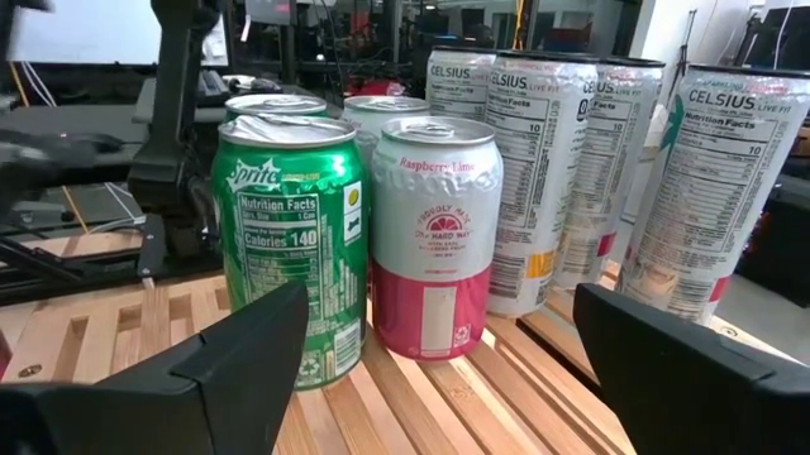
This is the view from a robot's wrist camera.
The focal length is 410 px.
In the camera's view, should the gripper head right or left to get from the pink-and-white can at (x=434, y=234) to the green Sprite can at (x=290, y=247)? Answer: Left
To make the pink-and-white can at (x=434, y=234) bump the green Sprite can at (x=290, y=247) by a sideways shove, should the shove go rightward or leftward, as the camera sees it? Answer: Leftward
